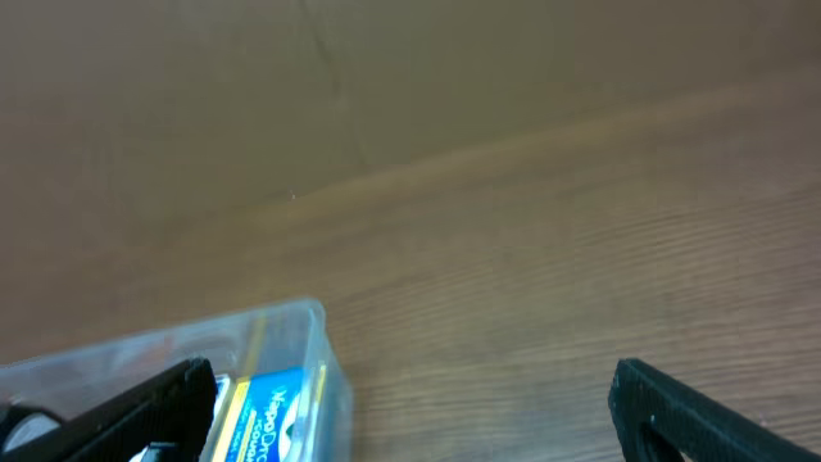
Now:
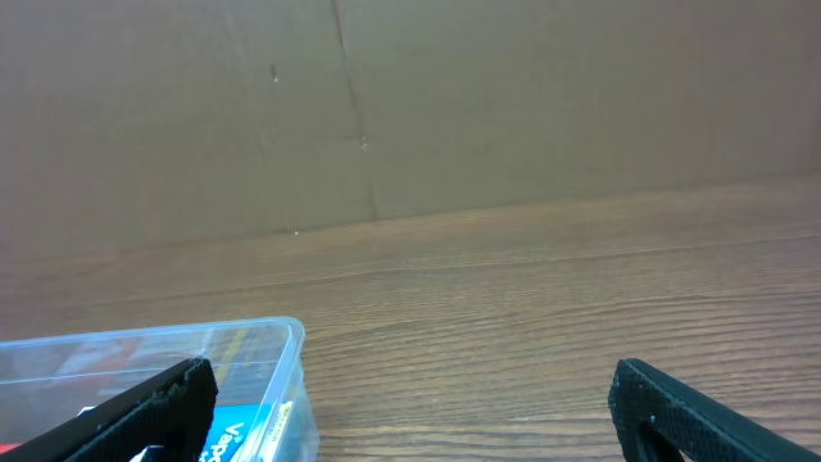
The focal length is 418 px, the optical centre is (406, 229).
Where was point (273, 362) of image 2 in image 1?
[302, 340]
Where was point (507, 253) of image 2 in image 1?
[497, 193]
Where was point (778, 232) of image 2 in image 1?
[752, 139]
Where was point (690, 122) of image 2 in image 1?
[668, 32]
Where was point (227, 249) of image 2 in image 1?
[231, 223]
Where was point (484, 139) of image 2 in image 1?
[462, 79]
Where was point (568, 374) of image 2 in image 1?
[561, 305]
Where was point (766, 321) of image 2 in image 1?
[735, 233]
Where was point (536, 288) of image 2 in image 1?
[527, 226]
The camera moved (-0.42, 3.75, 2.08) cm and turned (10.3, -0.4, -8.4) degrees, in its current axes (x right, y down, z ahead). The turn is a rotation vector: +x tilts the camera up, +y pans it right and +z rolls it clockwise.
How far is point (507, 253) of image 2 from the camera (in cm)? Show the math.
Same point in image 1: (497, 193)
Lens distortion: small
Corrected for the turn = (497, 193) rotated by (-10.3, 0.4, 8.4) degrees = (499, 282)
Parallax in y = 282 - 253 = 29 px
Pixels from centre = 282 - 229 = 53 px
Depth = (focal length · move down - pixels from centre · move ahead) / parallax = (418 · 3.75 - 53 · 2.08) / 29 = (1567.5 - 110.24) / 29 = 1457.26 / 29 = 50.3 cm
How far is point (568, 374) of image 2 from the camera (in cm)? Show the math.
Same point in image 1: (561, 305)
Lens distortion: small
Corrected for the turn = (561, 305) rotated by (-10.3, 0.4, 8.4) degrees = (554, 410)
Parallax in y = 410 - 374 = 36 px
Pixels from centre = 410 - 229 = 181 px
Depth = (focal length · move down - pixels from centre · move ahead) / parallax = (418 · 3.75 - 181 · 2.08) / 36 = (1567.5 - 376.48) / 36 = 1191.02 / 36 = 33.1 cm
